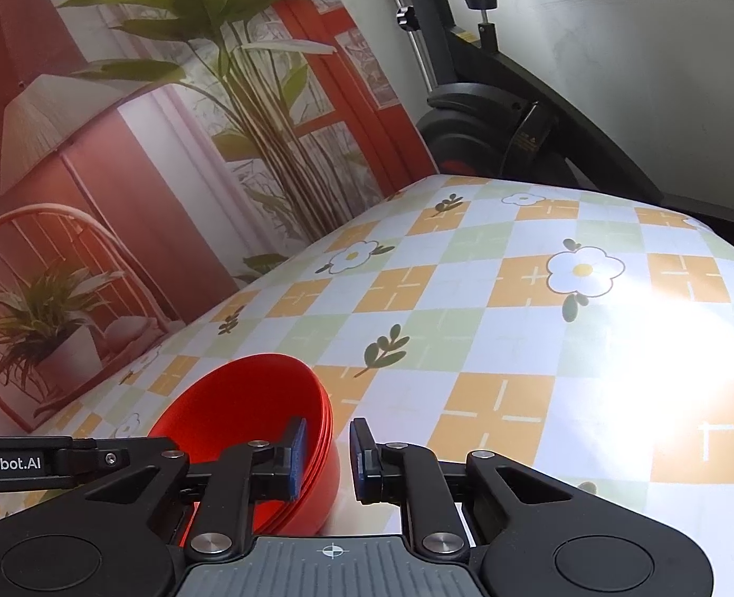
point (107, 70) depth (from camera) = 424 millimeters
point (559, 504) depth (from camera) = 62 millimeters
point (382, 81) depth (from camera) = 597 millimeters
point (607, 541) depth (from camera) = 48 millimeters
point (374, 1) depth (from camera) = 841 millimeters
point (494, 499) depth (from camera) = 67 millimeters
